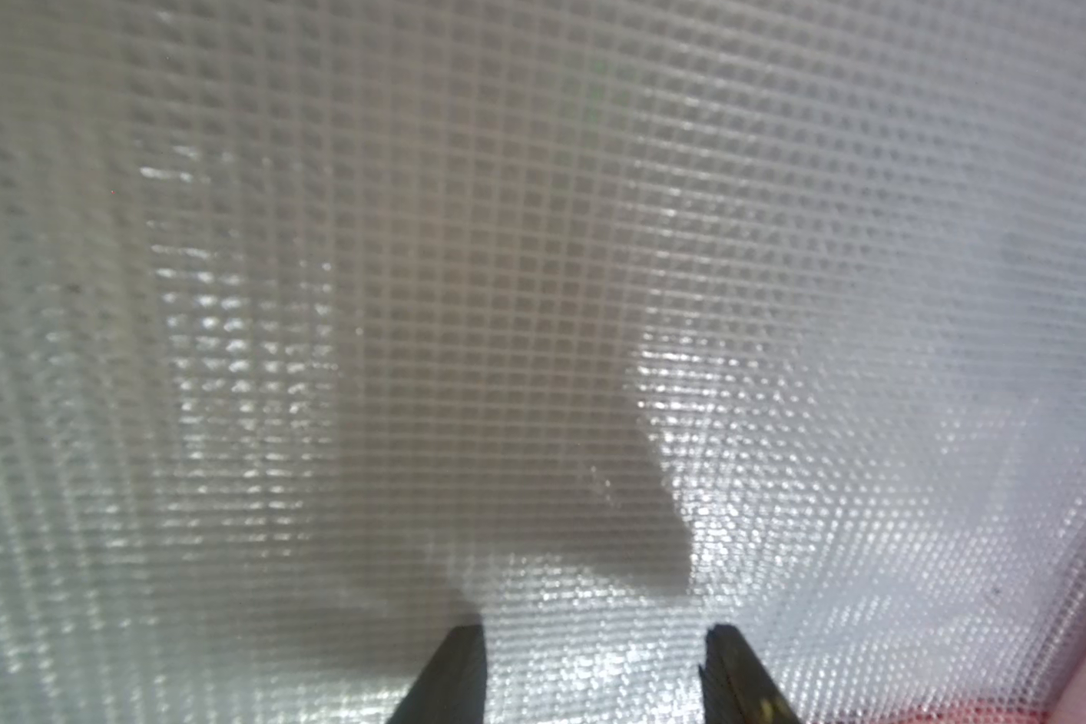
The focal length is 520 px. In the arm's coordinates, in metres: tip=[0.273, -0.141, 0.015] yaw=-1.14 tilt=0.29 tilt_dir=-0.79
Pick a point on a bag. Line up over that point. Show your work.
Bag: at (578, 260)
Going straight down, the gripper lands at: (578, 594)
Gap right in the image ≈ 0.000 m
Gap up in the image ≈ 0.065 m
Image right, in the arm's axes = (cos(yaw), sin(yaw)) = (cos(-1.14), sin(-1.14)) = (0.418, -0.909)
Image up, in the arm's axes = (-sin(yaw), cos(yaw)) = (0.909, 0.418)
Move = gap right × image right + gap up × image up = 0.000 × (0.418, -0.909) + 0.065 × (0.909, 0.418) = (0.059, 0.027) m
New position = tip + move = (0.273, -0.141) + (0.059, 0.027) = (0.332, -0.114) m
Length of the move = √(0.059² + 0.027²) = 0.065 m
Lined up before moving (within 0.02 m)? 0.065 ≥ 0.02, so no
